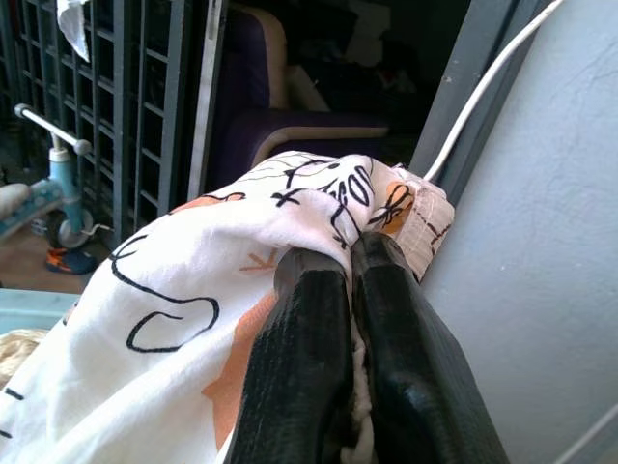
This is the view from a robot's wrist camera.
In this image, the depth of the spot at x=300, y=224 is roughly 86 mm.
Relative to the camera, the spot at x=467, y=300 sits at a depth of 676 mm.
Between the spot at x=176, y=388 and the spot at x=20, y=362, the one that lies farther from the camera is the spot at x=20, y=362.
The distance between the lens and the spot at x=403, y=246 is 112 mm.
